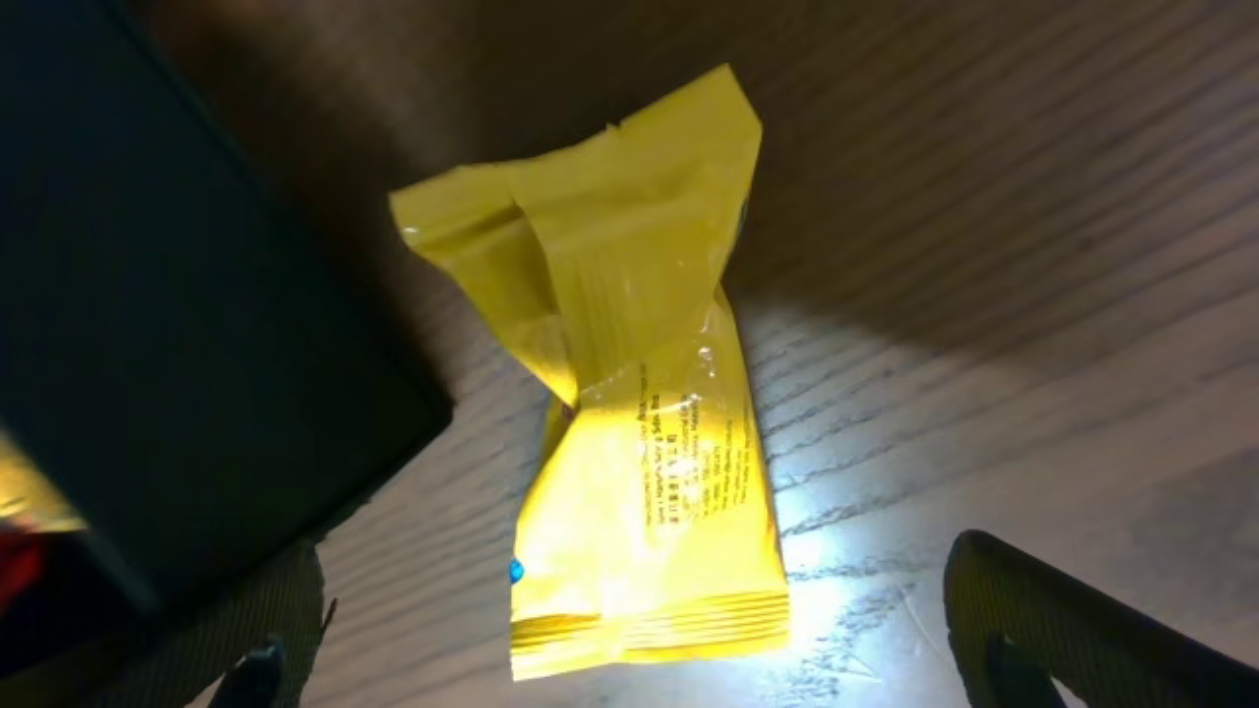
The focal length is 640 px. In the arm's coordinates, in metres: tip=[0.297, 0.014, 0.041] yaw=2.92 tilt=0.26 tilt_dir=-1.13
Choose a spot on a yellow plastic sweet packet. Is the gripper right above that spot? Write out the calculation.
Yellow plastic sweet packet: pixel (579, 236)
Going straight down, the gripper lands at: (647, 501)
Gap right in the picture ~ -0.010 m
Gap up in the picture ~ 0.050 m
Picture right, in the arm's axes = (cos(yaw), sin(yaw)) = (cos(2.92), sin(2.92)) = (-0.976, 0.220)
Picture up, in the arm's axes = (-sin(yaw), cos(yaw)) = (-0.220, -0.976)
Move = gap right * picture right + gap up * picture up = -0.010 * (-0.976, 0.220) + 0.050 * (-0.220, -0.976) = (-0.001, -0.051) m
Goal = tip + move = (0.297, 0.014) + (-0.001, -0.051) = (0.296, -0.037) m
Length of the move = sqrt((-0.001)**2 + (-0.051)**2) = 0.051 m
Lined up (within 0.02 m)? 0.051 >= 0.02, so no
